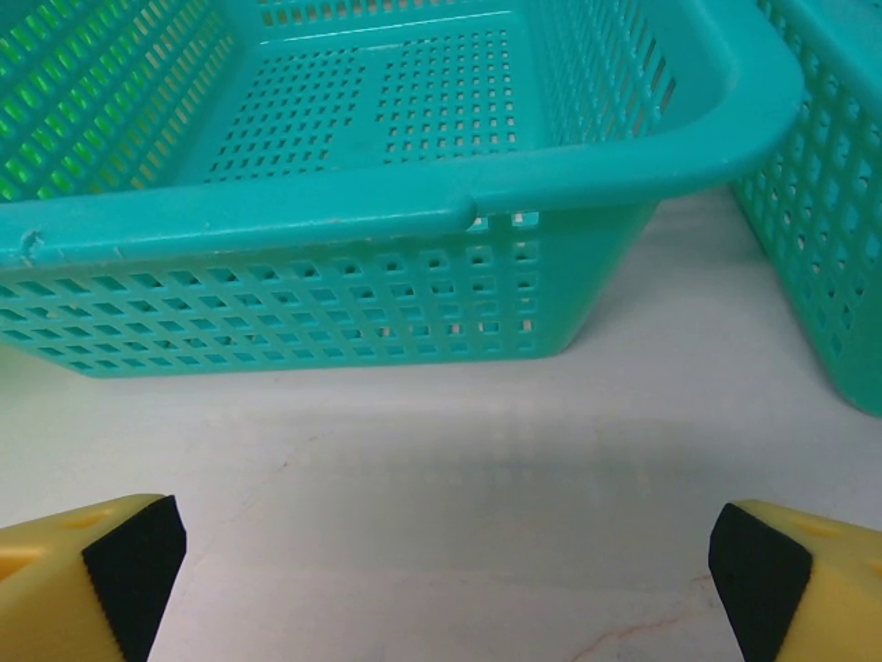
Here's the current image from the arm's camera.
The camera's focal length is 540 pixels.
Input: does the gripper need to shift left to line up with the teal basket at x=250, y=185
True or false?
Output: true
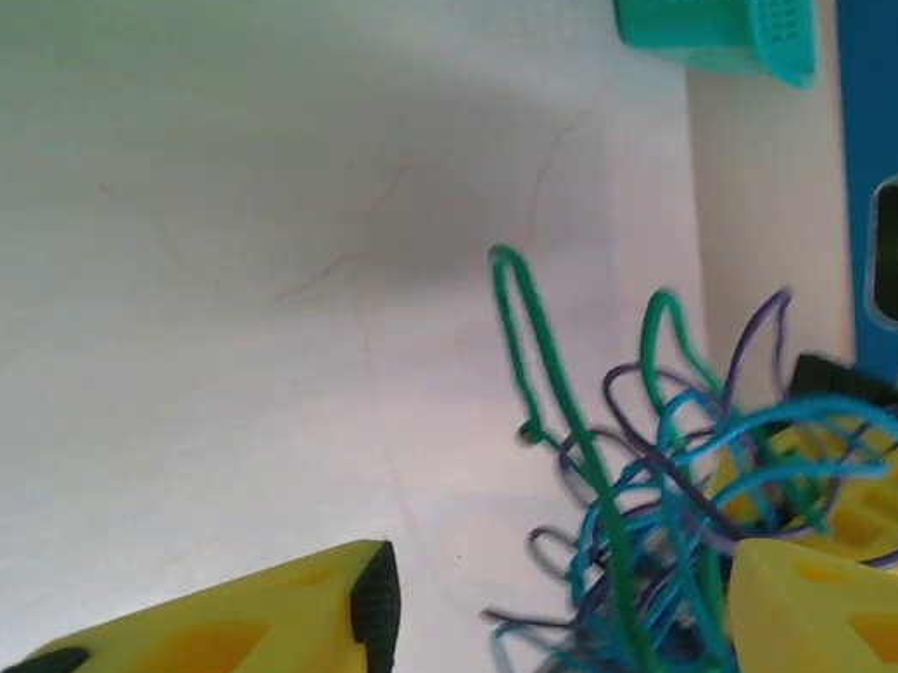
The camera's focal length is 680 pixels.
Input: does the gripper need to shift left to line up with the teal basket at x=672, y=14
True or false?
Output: false
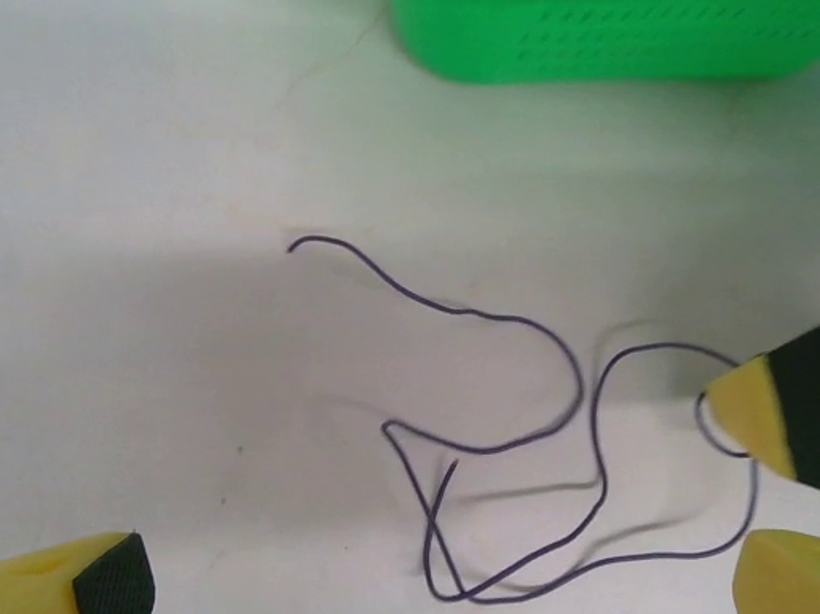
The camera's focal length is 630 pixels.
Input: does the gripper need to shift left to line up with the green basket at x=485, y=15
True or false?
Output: false
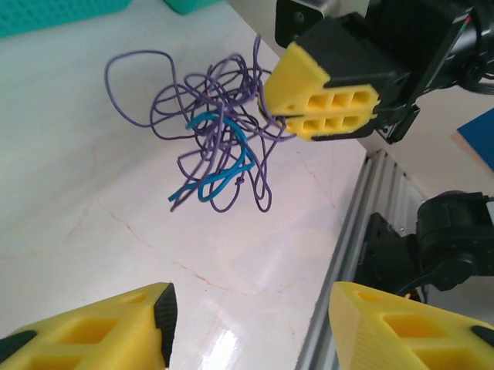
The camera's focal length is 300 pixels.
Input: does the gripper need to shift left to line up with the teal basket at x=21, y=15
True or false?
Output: true
